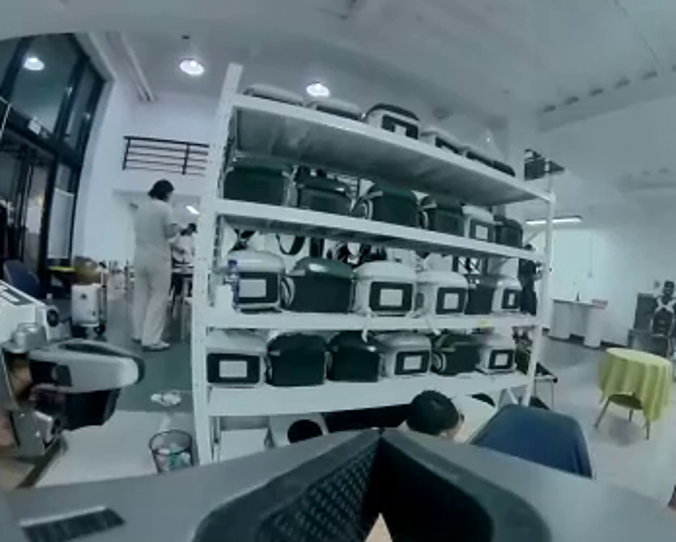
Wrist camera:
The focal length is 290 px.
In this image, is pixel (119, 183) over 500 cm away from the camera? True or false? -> True.
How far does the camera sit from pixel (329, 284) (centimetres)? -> 129.4 cm.
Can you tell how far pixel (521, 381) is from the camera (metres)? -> 1.634 m.
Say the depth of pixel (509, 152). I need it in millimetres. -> 2091 mm.
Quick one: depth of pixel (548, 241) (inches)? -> 64.7 in.
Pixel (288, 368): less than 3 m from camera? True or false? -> True.
